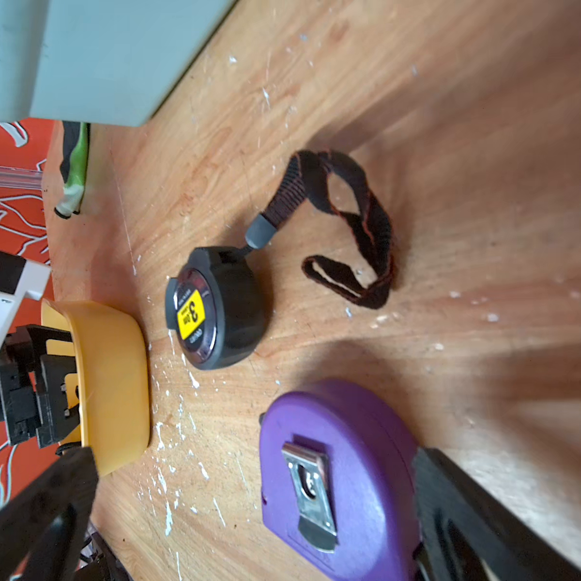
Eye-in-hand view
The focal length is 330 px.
The fingertips would come level with the purple tape measure at <338, 446> after a forward move of 1.4 cm.
The fingertips would come level with the black tape measure at <216, 305> after a forward move of 7.5 cm.
The black tape measure at <216, 305> is positioned to the gripper's left.
To be in line with the purple tape measure at <338, 446>, the fingertips should slide 2.6 cm right.
